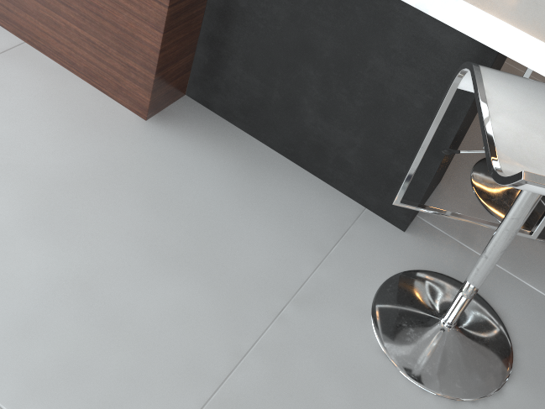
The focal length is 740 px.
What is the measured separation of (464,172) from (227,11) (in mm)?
876

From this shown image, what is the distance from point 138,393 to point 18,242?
441mm

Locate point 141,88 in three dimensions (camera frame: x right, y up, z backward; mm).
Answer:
(-352, 310, -1984)

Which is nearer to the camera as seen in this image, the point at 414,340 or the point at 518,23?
the point at 518,23

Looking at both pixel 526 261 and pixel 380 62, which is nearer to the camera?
pixel 380 62

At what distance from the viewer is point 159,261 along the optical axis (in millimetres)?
1730

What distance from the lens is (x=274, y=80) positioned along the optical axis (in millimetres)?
1955

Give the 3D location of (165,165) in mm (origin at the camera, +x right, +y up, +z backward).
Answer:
(-277, 104, -1945)

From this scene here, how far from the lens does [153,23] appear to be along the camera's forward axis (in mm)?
1837

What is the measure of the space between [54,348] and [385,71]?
0.95 m

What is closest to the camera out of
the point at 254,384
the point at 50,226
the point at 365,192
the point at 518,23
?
the point at 518,23

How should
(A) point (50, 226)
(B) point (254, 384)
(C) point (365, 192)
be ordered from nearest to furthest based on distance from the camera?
(B) point (254, 384) < (A) point (50, 226) < (C) point (365, 192)

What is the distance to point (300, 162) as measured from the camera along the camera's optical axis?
2.06 metres

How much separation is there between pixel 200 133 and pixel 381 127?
519mm

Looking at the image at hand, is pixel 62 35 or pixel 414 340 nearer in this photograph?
pixel 414 340

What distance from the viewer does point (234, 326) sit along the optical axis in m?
1.66

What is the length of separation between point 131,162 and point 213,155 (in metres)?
0.22

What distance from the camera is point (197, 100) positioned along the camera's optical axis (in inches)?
84.6

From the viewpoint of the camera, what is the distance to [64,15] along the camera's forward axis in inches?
78.7

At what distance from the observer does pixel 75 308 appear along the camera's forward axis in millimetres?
1595

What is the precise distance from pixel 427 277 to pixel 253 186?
0.50m

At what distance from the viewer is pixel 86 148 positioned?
1916mm

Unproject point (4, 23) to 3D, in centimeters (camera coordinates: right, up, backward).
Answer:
(-78, 53, -215)
